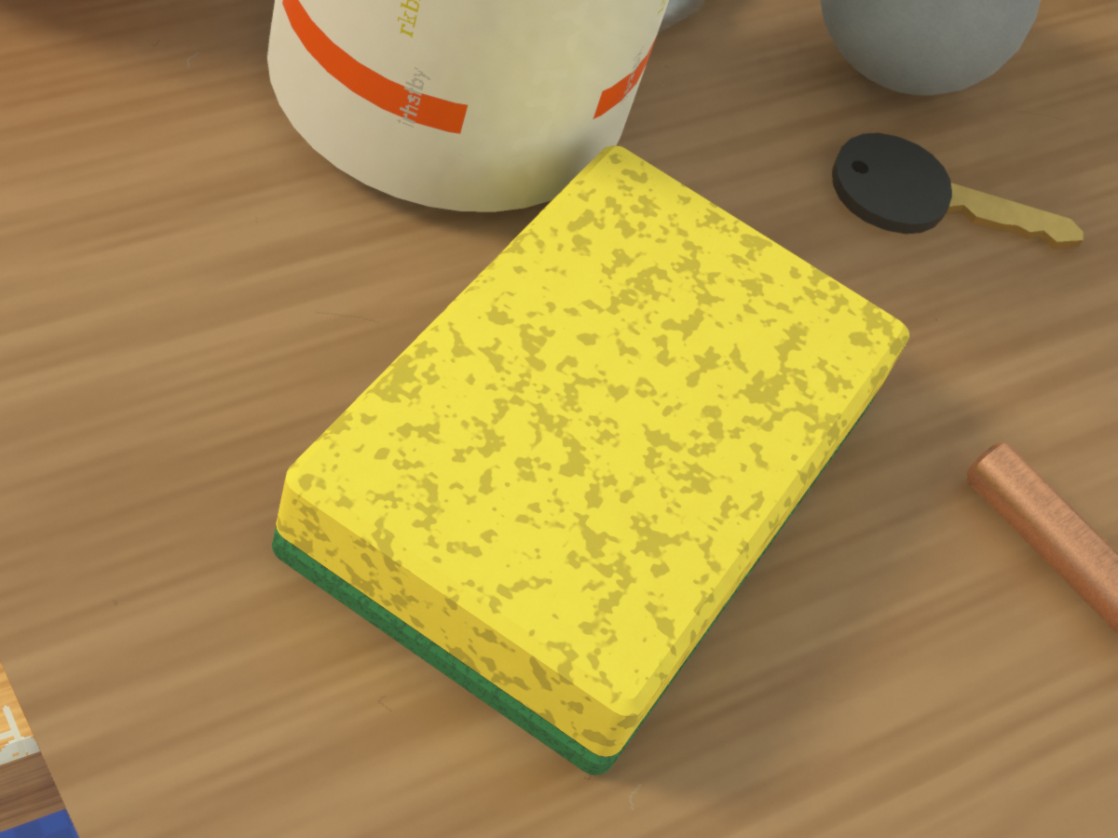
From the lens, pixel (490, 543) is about 322 millimetres away.
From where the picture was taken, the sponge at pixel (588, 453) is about 338 millimetres away.
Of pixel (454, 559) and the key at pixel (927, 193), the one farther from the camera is the key at pixel (927, 193).
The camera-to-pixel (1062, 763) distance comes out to 352 millimetres.
